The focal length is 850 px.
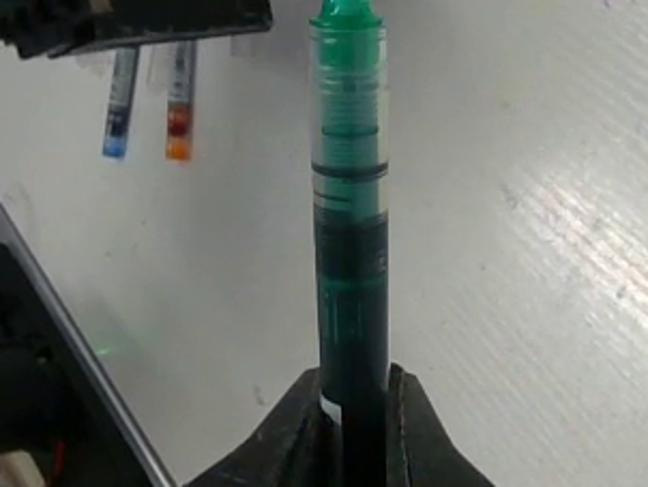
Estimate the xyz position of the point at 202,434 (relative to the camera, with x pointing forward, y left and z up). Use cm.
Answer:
(42.6, 6.1, -9.6)

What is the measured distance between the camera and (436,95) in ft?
1.061

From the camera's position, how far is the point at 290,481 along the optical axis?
0.314ft

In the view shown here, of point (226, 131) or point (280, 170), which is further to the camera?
point (226, 131)

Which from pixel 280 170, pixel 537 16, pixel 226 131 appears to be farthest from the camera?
pixel 226 131

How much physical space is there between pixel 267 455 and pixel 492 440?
223mm

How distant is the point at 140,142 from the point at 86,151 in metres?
0.050

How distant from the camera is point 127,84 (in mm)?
451

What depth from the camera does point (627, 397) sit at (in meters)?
0.273

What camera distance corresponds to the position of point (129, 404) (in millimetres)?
468

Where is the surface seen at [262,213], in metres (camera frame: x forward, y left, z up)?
(0.391, 0.027, 0.013)

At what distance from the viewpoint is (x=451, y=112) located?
1.046 ft

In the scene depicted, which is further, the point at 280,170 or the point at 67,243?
the point at 67,243

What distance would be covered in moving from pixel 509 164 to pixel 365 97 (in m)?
0.211

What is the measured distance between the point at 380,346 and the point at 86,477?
40.8 cm

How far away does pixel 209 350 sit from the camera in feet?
1.376

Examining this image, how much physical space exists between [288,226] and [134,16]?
0.370 feet

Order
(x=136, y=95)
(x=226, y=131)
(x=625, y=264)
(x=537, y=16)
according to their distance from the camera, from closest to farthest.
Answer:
(x=625, y=264), (x=537, y=16), (x=226, y=131), (x=136, y=95)

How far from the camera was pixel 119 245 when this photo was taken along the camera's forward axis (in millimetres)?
468

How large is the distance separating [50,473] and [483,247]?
12.58 inches

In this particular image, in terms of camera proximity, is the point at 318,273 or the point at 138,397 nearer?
the point at 318,273

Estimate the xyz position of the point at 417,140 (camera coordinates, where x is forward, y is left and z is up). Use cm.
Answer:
(33.0, -3.7, 4.0)

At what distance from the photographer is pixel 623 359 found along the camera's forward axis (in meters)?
0.274
